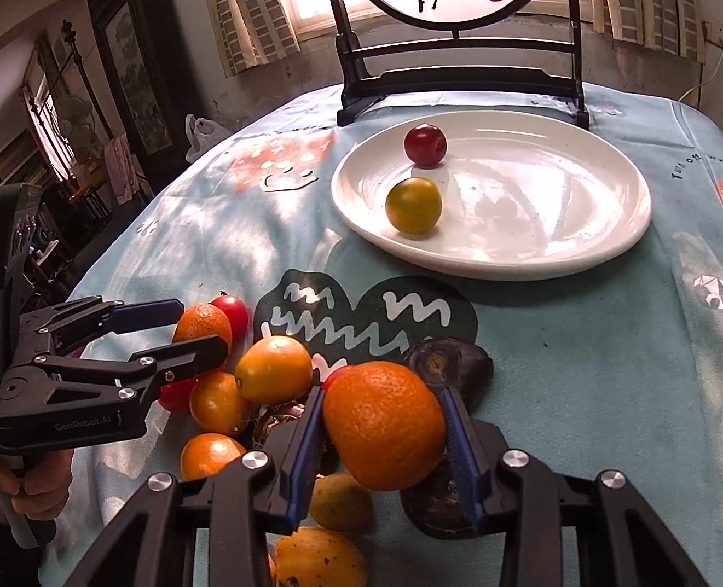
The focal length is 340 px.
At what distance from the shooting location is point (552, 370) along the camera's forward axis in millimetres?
145

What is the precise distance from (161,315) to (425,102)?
471mm

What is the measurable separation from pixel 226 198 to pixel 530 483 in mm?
407

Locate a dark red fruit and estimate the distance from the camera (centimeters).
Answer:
(426, 144), 28.7 centimeters

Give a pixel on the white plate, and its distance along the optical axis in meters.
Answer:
(583,238), 0.191 meters

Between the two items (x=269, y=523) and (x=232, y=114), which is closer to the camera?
(x=269, y=523)

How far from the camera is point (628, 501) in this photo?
0.046 m

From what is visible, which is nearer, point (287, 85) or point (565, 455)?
point (565, 455)

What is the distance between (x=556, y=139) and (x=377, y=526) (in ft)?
1.155

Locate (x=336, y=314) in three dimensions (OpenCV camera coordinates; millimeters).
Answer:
(-16, 13, 212)

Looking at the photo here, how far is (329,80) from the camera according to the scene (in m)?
1.095

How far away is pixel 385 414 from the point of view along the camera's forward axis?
95mm

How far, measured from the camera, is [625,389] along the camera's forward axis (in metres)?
0.124

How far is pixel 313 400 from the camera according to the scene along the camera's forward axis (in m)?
0.108

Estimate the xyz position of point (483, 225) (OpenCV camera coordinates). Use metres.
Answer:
(0.085, -0.049, 0.224)

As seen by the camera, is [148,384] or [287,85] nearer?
[148,384]

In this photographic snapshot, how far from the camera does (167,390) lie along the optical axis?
6.94 inches

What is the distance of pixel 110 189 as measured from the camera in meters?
1.625

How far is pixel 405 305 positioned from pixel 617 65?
1091mm
